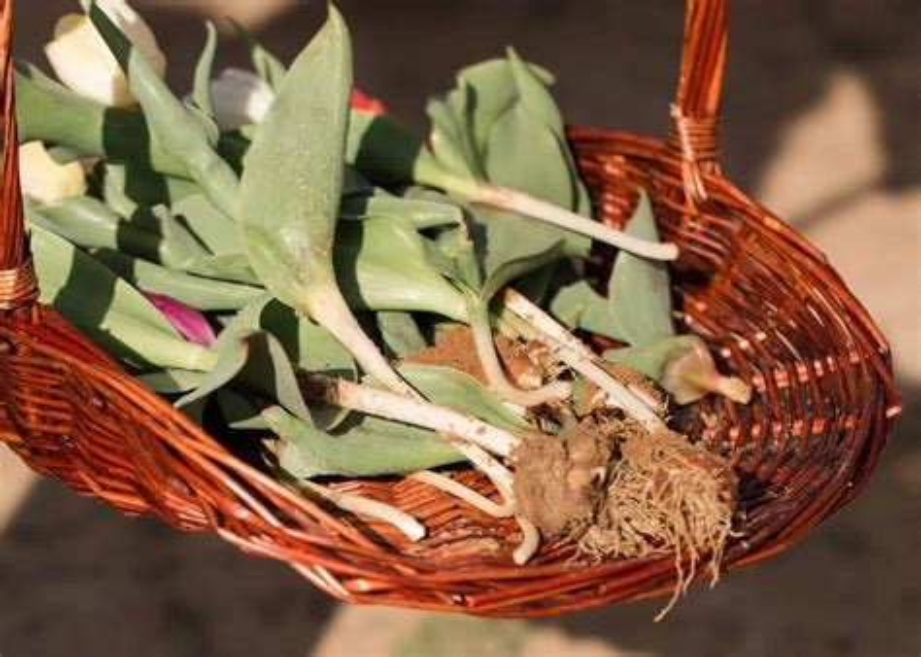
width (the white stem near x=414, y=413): 1.0 cm.
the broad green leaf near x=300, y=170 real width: 3.6 cm.
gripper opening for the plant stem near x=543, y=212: 0.9 cm.
